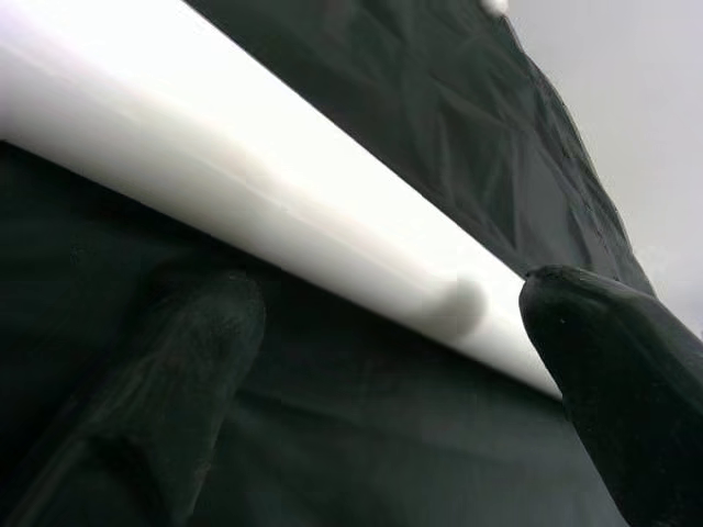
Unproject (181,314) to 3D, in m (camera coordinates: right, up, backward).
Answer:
(-0.028, -0.009, -0.071)

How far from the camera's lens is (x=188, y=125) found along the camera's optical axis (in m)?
0.082

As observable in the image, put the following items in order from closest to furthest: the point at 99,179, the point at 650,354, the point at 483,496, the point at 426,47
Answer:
the point at 650,354
the point at 99,179
the point at 483,496
the point at 426,47

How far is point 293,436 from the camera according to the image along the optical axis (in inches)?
3.75

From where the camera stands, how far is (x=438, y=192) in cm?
18.4

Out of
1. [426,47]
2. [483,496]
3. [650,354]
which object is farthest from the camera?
[426,47]

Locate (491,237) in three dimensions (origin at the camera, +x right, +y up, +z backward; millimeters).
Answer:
(61, 11, -201)

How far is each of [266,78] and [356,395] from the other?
7.6 centimetres

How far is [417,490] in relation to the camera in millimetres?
110

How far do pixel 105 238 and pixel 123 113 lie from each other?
2.4 centimetres

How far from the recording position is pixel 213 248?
0.102 m

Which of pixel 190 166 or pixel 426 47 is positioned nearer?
pixel 190 166

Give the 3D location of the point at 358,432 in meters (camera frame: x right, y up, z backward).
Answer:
(0.001, -0.041, -0.108)

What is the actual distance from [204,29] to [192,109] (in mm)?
16

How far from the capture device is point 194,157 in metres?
0.084

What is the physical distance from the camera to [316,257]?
0.338ft

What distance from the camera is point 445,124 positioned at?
0.756ft

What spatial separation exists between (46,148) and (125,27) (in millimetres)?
26

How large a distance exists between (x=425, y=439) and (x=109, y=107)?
10.5 cm

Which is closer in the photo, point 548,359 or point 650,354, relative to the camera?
point 650,354

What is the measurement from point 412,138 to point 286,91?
10.6 centimetres

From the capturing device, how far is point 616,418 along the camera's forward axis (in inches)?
2.66
